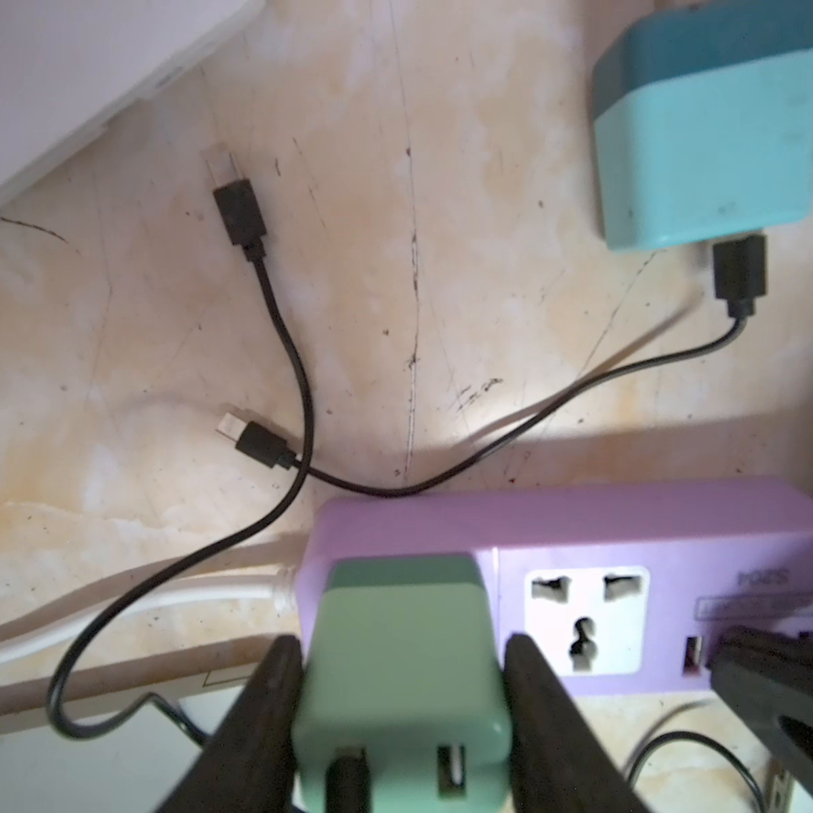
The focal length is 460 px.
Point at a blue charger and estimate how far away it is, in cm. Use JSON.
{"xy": [708, 141], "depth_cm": 10.0}
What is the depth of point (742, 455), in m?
0.147
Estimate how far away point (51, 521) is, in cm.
15.8
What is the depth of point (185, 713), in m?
0.163
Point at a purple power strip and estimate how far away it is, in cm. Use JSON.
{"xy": [658, 522], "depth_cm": 12.8}
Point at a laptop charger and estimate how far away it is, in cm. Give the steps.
Pixel: (401, 668)
Edges: (303, 683), (503, 683)
Size in the image = 503 − 303 = 200 px
Physical size ≈ 3.8 cm
Depth = focal length × physical size ÷ size in the image = 460 × 3.8 ÷ 200 = 8.7 cm
